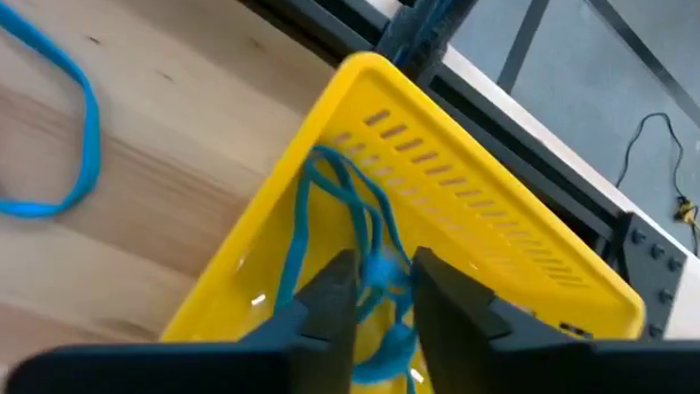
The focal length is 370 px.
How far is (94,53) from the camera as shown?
12.0cm

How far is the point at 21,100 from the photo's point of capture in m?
0.113

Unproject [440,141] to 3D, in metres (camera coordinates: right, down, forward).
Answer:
(0.027, -0.017, 0.112)

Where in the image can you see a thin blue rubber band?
(301,233)

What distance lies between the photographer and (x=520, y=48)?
4.443ft

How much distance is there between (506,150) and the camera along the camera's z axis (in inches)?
6.52

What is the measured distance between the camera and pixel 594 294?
15.2 centimetres

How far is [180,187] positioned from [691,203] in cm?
246.1

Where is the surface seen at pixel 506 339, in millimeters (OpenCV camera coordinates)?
(25, 23, 58)

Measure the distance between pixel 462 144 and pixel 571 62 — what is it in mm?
1682

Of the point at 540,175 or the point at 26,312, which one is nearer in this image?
the point at 26,312

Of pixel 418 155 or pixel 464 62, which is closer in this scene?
pixel 418 155

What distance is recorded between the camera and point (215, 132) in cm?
13.5

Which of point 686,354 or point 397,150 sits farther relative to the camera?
point 397,150

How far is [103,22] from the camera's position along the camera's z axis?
0.397 ft

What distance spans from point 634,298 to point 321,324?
5.67 inches

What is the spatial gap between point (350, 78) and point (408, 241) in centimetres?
8.8

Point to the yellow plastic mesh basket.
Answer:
[461,213]

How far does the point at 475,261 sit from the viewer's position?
0.177 meters
